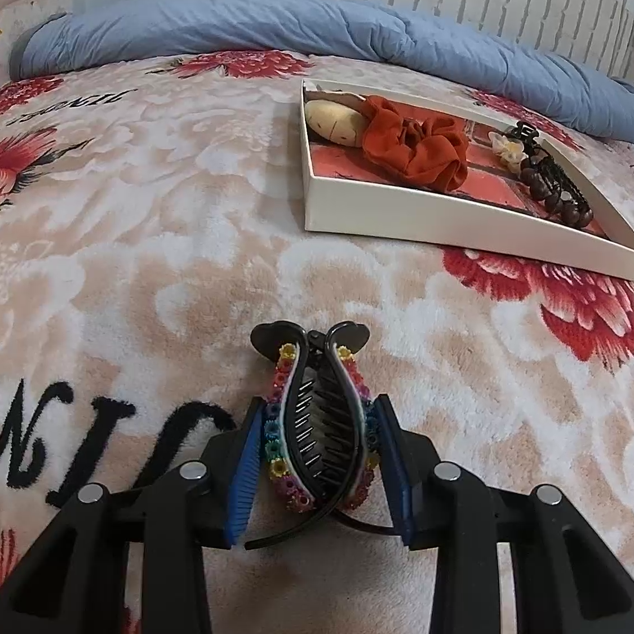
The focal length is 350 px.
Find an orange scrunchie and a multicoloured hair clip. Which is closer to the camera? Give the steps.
Orange scrunchie: pixel (426, 153), depth ≈ 22.1 cm
Multicoloured hair clip: pixel (320, 430), depth ≈ 10.9 cm
Compare the depths: 10.9 < 22.1
Closer to the camera: multicoloured hair clip
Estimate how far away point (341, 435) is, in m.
0.107
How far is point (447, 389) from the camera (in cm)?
14.5
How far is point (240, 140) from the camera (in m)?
0.255
